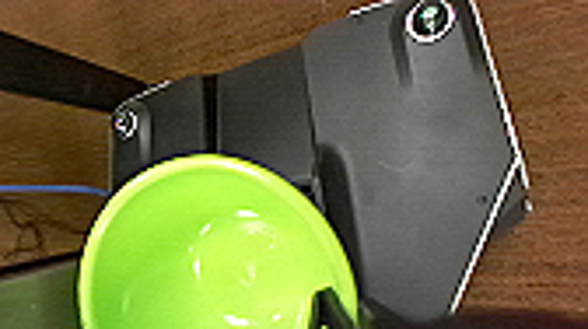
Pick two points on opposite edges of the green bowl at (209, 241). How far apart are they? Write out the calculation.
Real size ≈ 11.2 cm
Endpoints: (89, 241), (337, 241)
Apparent size = 337 - 89 = 248 px
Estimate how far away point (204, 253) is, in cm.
16.5
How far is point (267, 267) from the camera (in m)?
0.158
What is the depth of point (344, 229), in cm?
39.7
